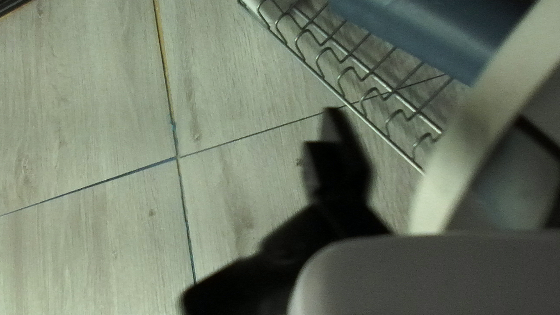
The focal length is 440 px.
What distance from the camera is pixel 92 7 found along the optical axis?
0.544m

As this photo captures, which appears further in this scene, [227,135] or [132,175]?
[132,175]

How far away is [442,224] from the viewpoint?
0.187 metres

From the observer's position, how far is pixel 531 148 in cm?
13.8

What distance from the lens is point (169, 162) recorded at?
462 mm

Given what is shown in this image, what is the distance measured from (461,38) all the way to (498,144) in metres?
0.177

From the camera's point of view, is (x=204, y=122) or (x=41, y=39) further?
(x=41, y=39)

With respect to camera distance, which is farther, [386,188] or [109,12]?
[109,12]

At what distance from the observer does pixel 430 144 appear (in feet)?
1.221

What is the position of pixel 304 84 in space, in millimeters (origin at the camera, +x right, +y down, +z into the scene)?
(23, -70, 422)

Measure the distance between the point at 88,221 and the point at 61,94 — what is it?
0.174 m

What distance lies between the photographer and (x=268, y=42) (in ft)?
1.454

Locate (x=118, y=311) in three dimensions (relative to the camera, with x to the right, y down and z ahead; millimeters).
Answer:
(-169, 161, 454)

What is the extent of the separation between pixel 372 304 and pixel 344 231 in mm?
31

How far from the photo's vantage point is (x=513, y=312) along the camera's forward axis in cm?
7.4

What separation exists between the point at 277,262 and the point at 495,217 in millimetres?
85

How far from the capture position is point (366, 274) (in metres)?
0.079

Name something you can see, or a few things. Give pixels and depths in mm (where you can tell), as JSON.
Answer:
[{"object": "blue cup", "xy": [421, 1], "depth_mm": 305}, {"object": "pale plate", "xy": [475, 131], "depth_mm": 164}, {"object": "tabletop", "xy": [80, 112], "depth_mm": 521}, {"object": "wire rack", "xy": [357, 110]}]
